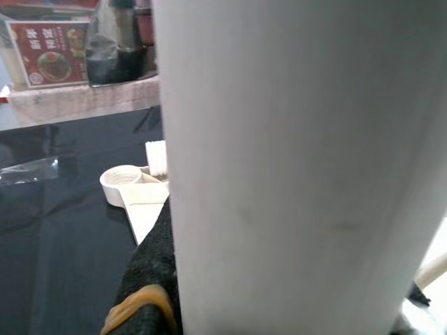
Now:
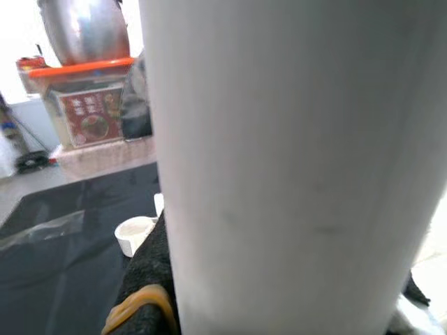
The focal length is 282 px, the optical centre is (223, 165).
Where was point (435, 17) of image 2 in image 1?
out of view
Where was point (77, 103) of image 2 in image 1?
[33, 35]
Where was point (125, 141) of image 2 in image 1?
[90, 86]
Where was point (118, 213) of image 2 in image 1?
[97, 160]
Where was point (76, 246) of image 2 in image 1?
[54, 192]
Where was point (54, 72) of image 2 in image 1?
out of view
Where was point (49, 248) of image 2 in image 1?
[22, 194]
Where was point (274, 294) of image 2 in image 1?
out of view
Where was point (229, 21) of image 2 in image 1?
out of view
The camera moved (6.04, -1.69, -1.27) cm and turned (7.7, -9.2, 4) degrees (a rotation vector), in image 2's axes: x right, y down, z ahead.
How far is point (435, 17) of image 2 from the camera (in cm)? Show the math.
In image 1: out of view, so can't triangulate
Depth ≈ 3.4 cm
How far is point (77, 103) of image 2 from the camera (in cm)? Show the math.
In image 1: (33, 35)
Lens distortion: small
Without the rotation = (33, 35) rotated by (-7.7, 9.2, -4) degrees = (93, 98)
Disparity in x = 93 - 77 = 16 px
Pixels from centre = 93 - 223 = -130 px
Depth = (focal length * move right - pixels from centre * move ahead) / disparity = (282 * 6.04 - (-130) * (-1.27)) / 16 = (1703.28 - 165.1) / 16 = 1538.18 / 16 = 96.1 cm
